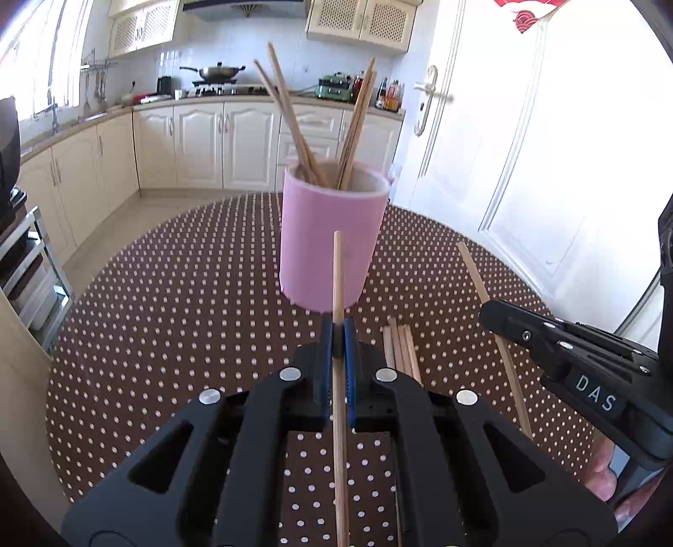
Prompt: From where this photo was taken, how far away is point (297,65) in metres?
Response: 1.63

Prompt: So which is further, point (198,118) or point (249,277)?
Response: point (198,118)

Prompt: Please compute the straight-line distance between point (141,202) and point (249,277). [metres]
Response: 2.01

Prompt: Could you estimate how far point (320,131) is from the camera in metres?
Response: 1.55

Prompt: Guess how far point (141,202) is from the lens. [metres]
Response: 1.55

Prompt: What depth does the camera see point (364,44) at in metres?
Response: 1.44

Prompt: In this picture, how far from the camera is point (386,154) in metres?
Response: 1.68

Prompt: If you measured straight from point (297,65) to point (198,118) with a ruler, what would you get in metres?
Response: 0.89

